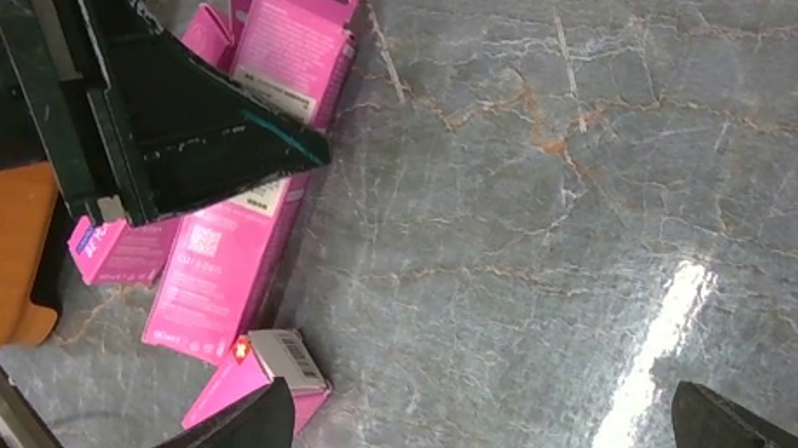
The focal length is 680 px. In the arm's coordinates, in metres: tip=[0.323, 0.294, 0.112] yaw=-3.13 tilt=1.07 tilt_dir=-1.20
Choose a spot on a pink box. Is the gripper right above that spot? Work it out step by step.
Pink box: pixel (264, 356)
Where the gripper would land: (640, 390)
Gap right in the image ≈ -0.158 m
Gap up in the image ≈ 0.014 m
Image right, in the arm's axes = (cos(yaw), sin(yaw)) = (cos(-3.13), sin(-3.13)) = (-1.000, -0.012)
Image up, in the arm's axes = (-sin(yaw), cos(yaw)) = (0.012, -1.000)
Move = gap right * image right + gap up * image up = -0.158 * (-1.000, -0.012) + 0.014 * (0.012, -1.000) = (0.158, -0.012) m
Goal = tip + move = (0.323, 0.294) + (0.158, -0.012) = (0.481, 0.282) m
Distance to move = sqrt(0.158^2 + (-0.012)^2) = 0.158 m
Lined up (within 0.02 m)? 0.158 >= 0.02, so no
